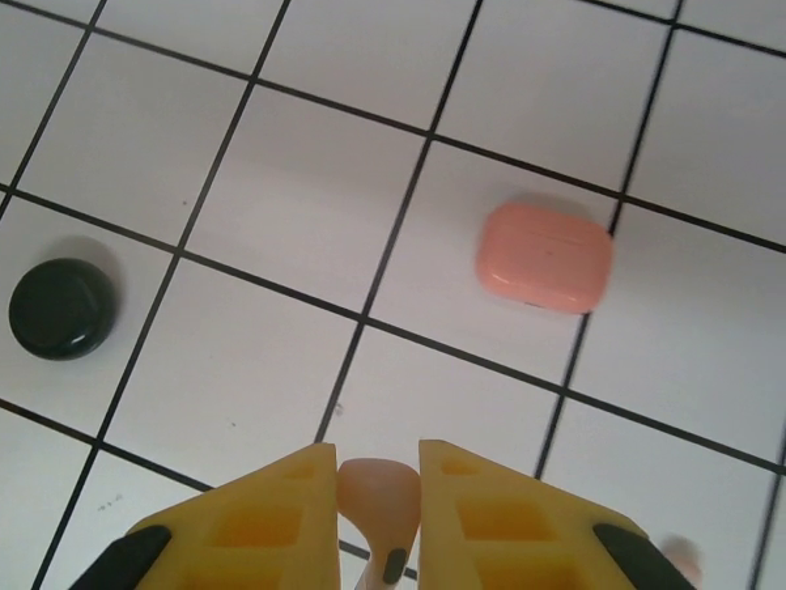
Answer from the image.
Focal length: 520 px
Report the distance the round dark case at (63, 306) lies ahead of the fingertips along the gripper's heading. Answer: 14.2 cm more.
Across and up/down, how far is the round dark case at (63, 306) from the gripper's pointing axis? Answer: The gripper should go 14.5 cm left and 4.6 cm down.
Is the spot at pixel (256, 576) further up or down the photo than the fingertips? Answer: In the photo, the spot at pixel (256, 576) appears further down.
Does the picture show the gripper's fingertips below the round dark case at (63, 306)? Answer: Yes.
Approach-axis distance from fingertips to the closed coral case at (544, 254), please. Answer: Approximately 14.5 cm.
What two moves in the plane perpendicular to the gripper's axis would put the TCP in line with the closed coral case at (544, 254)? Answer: It's 7.7 cm right and 2.0 cm down.
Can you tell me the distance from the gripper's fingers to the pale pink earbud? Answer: Something like 0.5 cm.
